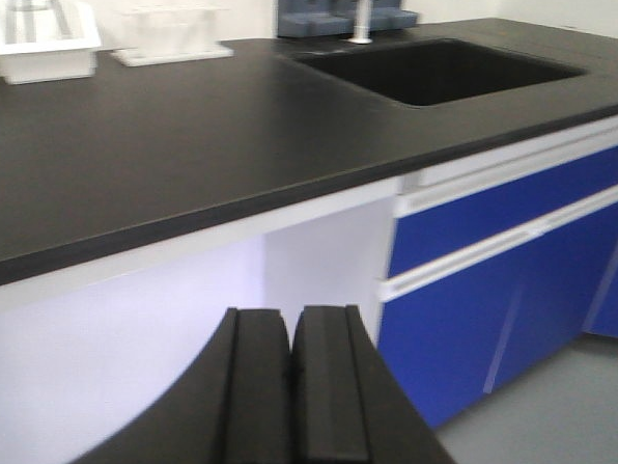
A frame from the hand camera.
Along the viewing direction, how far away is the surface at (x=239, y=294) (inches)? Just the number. 41.0
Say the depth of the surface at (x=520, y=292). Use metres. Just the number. 1.116
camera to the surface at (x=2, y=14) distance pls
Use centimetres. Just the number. 83.6
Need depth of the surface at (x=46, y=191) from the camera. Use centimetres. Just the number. 50.2
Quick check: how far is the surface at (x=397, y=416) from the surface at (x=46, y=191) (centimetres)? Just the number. 50.3
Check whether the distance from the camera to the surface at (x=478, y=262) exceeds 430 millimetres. yes
